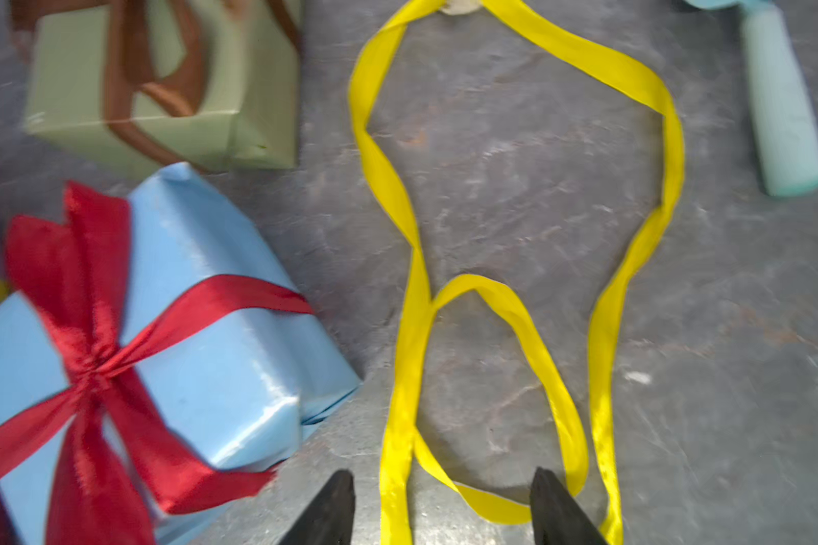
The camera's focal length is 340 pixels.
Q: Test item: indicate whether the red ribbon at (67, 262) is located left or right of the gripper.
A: The red ribbon at (67, 262)? left.
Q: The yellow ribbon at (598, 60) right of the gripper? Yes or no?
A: Yes.
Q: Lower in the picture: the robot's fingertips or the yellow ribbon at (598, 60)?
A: The robot's fingertips are lower in the picture.
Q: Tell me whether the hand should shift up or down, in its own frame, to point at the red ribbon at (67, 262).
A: To aim directly at the red ribbon at (67, 262), the end effector must shift, in its own frame, up.
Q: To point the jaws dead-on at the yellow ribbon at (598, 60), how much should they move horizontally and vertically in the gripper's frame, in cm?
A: It's 10.8 cm to the right and 11.9 cm up.
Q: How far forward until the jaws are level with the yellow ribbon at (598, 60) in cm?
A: About 21.9 cm, forward only.
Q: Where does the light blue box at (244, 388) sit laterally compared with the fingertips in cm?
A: Approximately 8.3 cm to the left.
